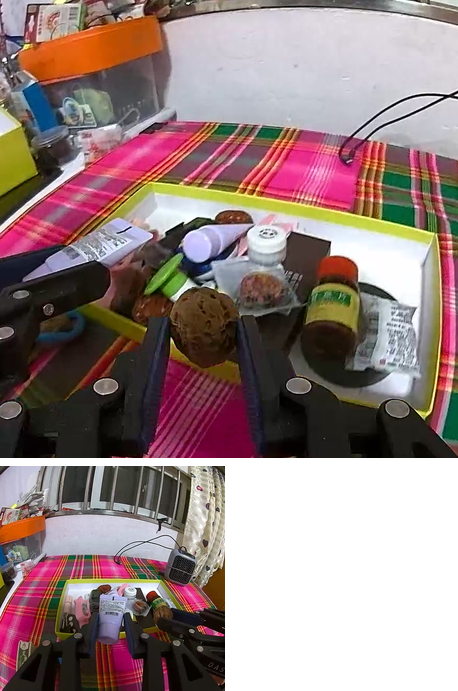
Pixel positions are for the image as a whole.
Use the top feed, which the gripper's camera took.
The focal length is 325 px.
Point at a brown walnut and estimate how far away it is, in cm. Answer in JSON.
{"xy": [202, 333], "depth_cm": 11.5}
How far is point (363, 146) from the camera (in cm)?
40.8
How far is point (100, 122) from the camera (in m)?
0.557
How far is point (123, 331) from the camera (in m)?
0.220
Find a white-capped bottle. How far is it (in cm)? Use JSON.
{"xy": [263, 243], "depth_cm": 21.2}
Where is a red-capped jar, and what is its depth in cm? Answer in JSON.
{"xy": [332, 305], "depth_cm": 16.2}
